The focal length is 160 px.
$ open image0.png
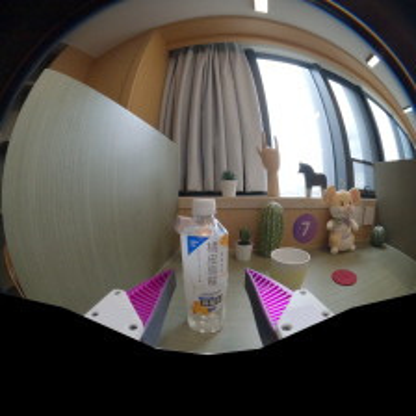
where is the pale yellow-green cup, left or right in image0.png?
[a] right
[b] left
[a]

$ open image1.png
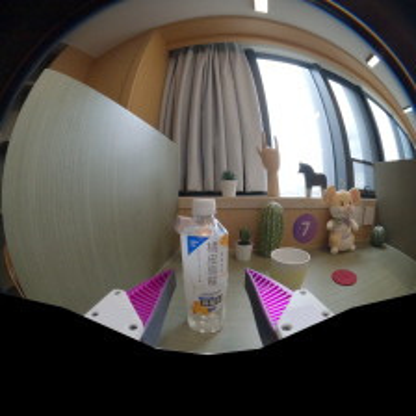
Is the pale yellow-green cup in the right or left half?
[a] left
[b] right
[b]

